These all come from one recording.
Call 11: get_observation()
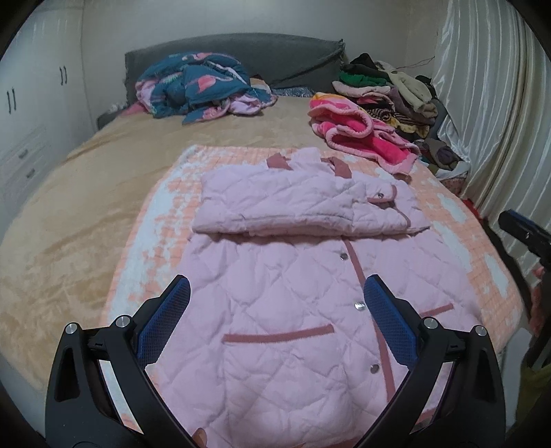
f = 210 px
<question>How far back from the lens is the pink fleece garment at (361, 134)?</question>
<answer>Close to 71.9 centimetres.</answer>
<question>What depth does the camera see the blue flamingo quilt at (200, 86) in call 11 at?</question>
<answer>Roughly 94.1 centimetres.</answer>
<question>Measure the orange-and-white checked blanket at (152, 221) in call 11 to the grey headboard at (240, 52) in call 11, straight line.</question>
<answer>It comes to 184.1 centimetres.</answer>
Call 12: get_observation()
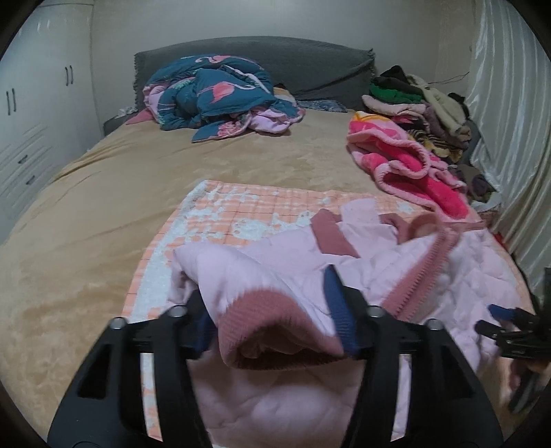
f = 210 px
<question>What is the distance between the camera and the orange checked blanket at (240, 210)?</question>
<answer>The orange checked blanket at (240, 210) sits about 47.0 centimetres away.</answer>
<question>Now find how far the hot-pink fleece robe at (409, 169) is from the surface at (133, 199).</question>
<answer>approx 82.1 centimetres</answer>
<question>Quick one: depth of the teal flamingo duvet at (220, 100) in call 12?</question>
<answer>Around 81.7 centimetres.</answer>
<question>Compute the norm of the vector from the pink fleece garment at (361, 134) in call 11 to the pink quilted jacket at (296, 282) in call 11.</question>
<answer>About 66.1 centimetres apart.</answer>
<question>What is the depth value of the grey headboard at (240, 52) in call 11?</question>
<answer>It's about 146.3 centimetres away.</answer>
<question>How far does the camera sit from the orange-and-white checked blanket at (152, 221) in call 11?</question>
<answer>The camera is 42.1 centimetres from the orange-and-white checked blanket at (152, 221) in call 11.</answer>
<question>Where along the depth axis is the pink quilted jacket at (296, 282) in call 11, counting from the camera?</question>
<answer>The pink quilted jacket at (296, 282) in call 11 sits about 30.3 centimetres away.</answer>
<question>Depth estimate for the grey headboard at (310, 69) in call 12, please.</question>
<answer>It's roughly 141.5 centimetres from the lens.</answer>
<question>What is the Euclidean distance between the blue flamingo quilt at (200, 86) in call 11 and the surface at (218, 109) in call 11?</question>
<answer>I get 17.7 centimetres.</answer>
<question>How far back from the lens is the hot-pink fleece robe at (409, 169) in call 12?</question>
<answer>I'd estimate 54.8 centimetres.</answer>
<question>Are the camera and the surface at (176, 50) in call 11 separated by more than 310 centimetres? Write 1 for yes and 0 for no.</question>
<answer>0</answer>
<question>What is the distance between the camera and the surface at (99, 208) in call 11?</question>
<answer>Roughly 44.9 centimetres.</answer>
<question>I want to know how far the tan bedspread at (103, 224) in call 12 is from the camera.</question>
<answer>Roughly 41.4 centimetres.</answer>
